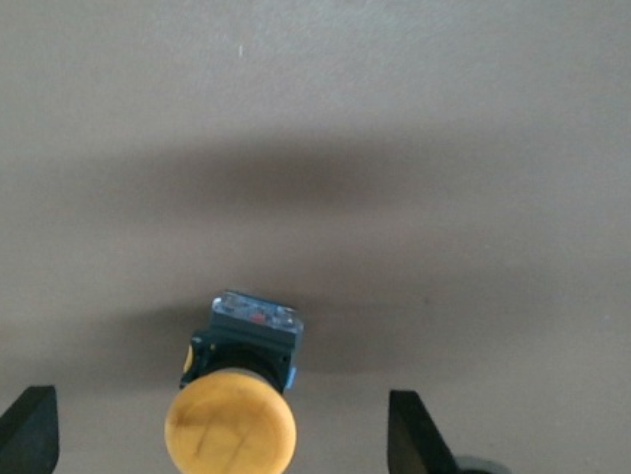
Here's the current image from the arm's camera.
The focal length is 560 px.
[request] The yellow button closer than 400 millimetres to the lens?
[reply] yep
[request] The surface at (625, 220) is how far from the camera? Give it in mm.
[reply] The camera is 233 millimetres from the surface at (625, 220).
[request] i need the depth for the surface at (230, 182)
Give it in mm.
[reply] 225 millimetres.
